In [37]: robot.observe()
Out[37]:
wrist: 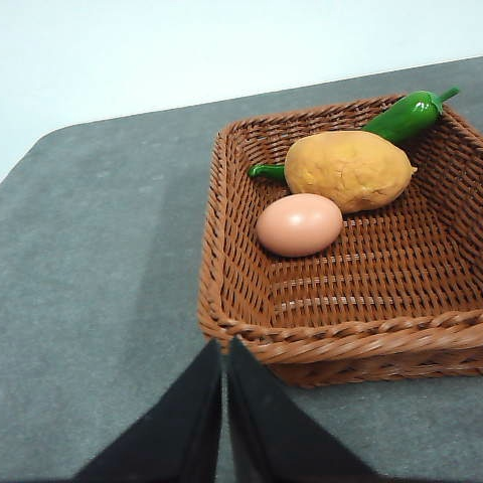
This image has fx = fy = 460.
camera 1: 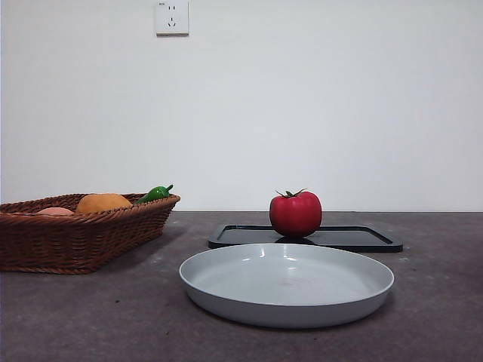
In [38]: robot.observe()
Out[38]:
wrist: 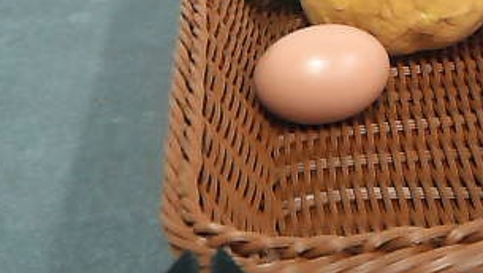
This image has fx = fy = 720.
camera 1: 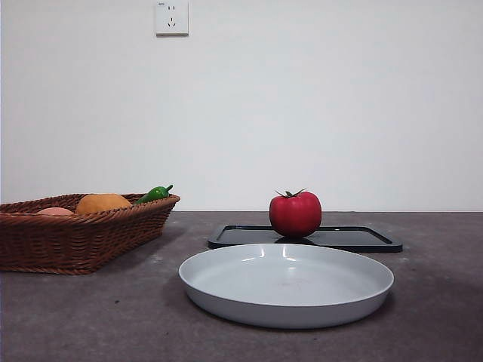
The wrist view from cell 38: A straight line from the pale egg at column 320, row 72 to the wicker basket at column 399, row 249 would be 12.0 centimetres long.
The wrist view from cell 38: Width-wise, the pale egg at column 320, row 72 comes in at 6.0 centimetres.
